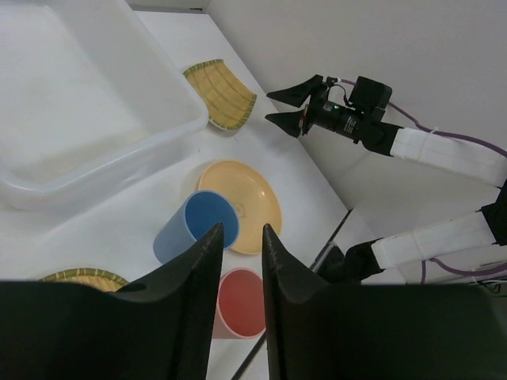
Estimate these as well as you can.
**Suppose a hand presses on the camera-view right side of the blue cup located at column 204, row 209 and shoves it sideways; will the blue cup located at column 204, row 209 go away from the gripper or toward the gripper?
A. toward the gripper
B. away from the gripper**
B

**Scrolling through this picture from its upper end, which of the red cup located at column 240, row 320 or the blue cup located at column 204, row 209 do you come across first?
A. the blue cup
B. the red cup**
A

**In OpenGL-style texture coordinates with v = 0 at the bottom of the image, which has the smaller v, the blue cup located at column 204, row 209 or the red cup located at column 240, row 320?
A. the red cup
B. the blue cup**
A

